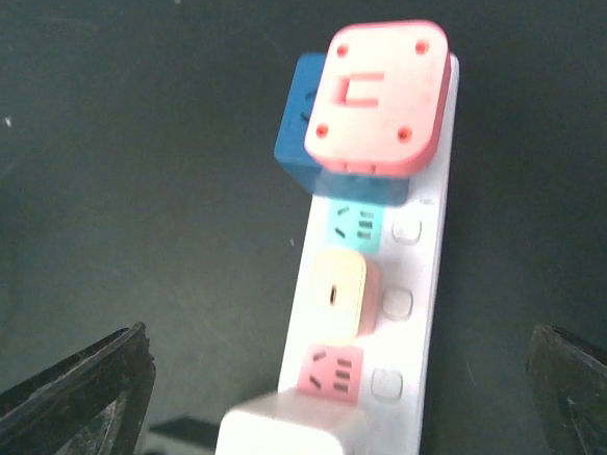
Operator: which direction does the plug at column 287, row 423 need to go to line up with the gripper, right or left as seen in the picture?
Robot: right
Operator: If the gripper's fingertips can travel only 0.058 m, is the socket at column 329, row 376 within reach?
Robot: No
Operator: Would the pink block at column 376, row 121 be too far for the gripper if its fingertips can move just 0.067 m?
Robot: Yes
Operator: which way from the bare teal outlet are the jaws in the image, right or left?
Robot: left
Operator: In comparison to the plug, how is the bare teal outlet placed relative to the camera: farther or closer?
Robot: farther
